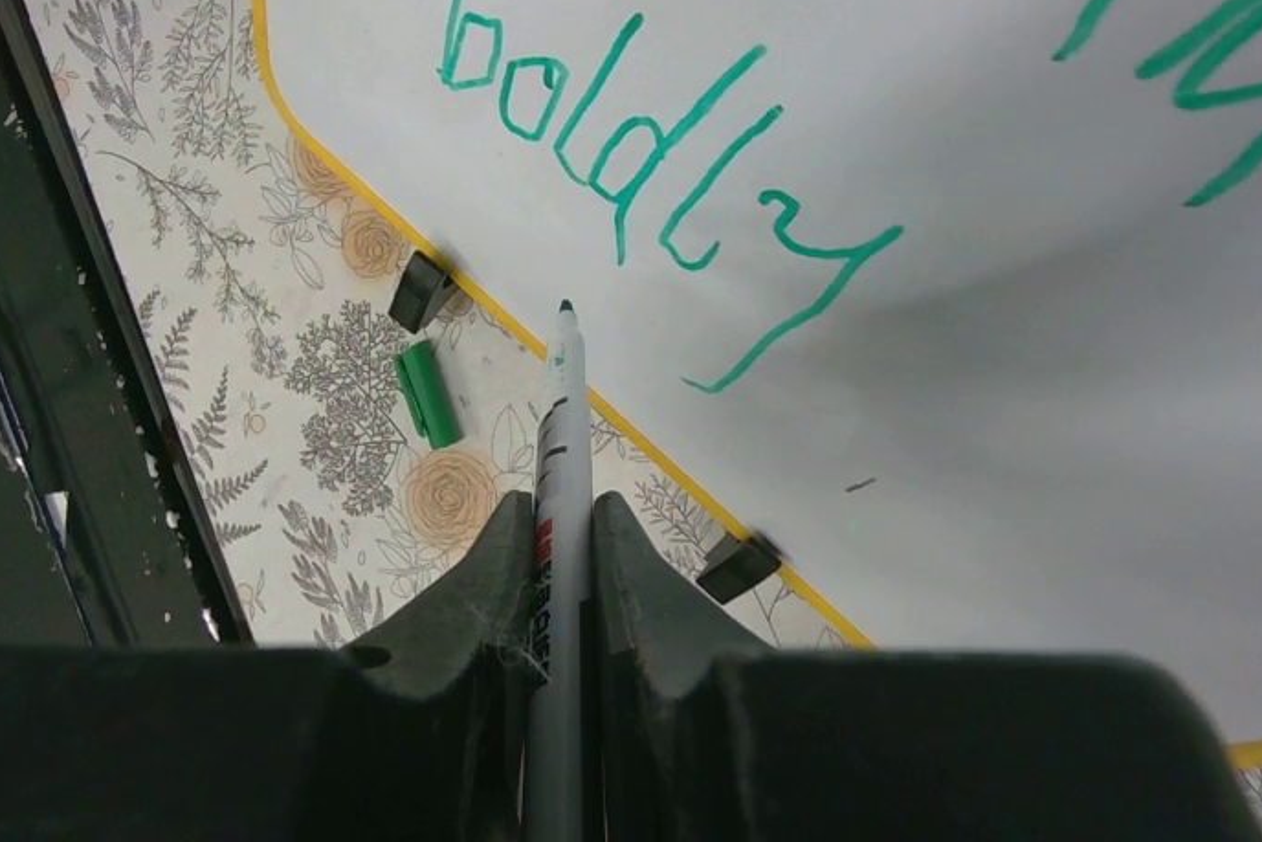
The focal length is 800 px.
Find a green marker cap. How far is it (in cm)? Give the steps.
Position in the image: (422, 387)
Opposite edges: (410, 348), (443, 447)
Span in the image = sqrt((443 - 410)**2 + (447 - 348)**2) = 104 px
Physical span ~ 4.0 cm
Distance = focal length * physical span / span in the image = 800 * 4.0 / 104 = 30.8 cm
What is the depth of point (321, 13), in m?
0.24
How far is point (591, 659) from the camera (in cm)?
10.4
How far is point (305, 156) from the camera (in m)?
0.32
